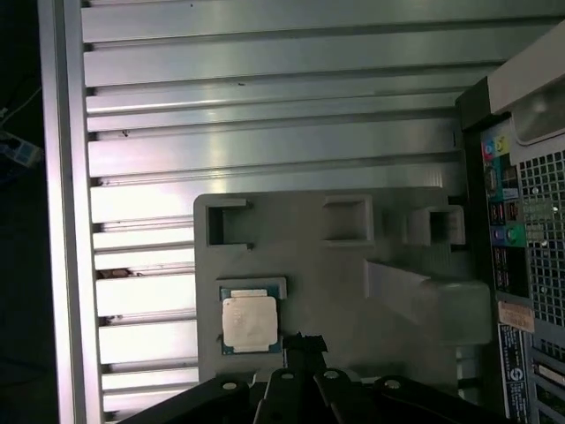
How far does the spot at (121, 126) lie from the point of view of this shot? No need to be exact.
About 30 centimeters
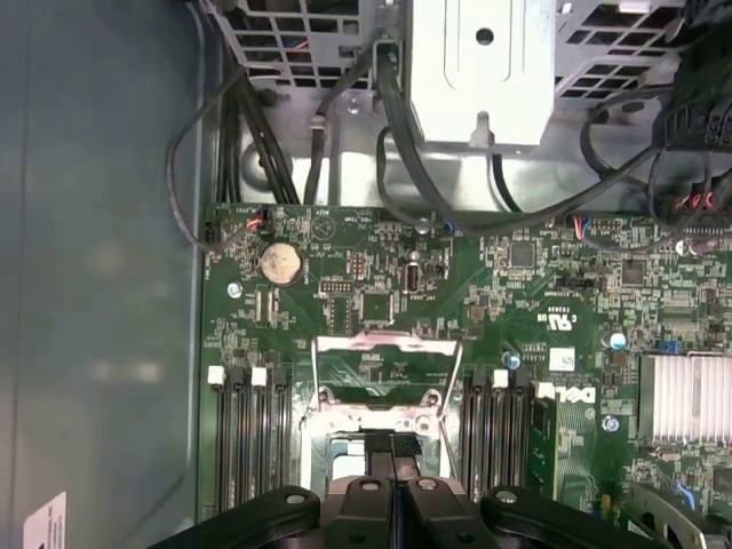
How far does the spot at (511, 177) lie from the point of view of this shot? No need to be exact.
About 25 centimeters
